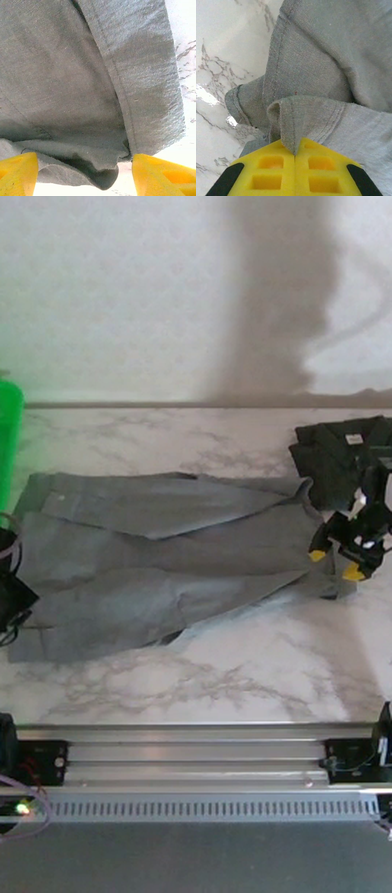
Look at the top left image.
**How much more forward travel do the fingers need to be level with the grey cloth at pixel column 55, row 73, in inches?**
2.0

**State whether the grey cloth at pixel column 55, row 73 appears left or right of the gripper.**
left

